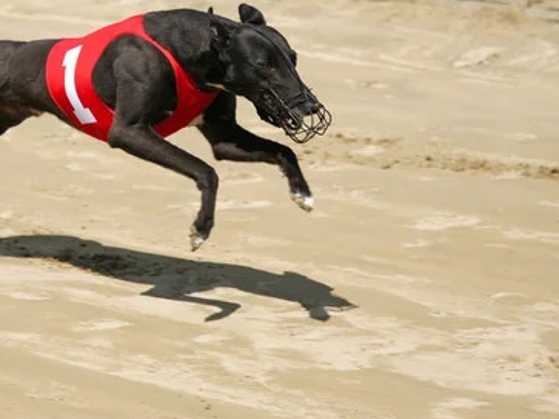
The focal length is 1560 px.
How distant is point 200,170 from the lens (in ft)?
21.9

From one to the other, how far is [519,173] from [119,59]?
2.99m

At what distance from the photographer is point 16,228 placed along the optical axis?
26.8 feet

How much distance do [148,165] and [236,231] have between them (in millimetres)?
1260

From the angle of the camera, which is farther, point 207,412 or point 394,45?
point 394,45

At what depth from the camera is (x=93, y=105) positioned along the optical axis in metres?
6.93

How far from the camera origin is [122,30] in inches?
272

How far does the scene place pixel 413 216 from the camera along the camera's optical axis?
8237 millimetres

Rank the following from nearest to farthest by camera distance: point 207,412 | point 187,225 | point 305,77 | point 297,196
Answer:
point 207,412, point 297,196, point 187,225, point 305,77

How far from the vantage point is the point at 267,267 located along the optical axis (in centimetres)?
756

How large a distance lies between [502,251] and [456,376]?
5.61 feet

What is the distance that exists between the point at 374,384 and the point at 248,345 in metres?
0.64

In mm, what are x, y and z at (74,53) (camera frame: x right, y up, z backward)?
(-924, 706, -7026)

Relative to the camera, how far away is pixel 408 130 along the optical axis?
381 inches

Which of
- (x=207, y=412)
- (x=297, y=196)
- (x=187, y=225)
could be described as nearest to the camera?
(x=207, y=412)

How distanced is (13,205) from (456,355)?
314cm

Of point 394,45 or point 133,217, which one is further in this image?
point 394,45

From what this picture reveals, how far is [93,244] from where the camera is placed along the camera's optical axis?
7871 mm

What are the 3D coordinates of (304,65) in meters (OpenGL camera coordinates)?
(0.17, 1.01, -10.90)

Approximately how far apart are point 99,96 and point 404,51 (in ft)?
14.9

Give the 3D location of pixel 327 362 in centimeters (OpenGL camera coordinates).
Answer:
(19, -61, -623)

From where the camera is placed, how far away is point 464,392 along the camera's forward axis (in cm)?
595

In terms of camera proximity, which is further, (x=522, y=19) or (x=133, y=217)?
(x=522, y=19)
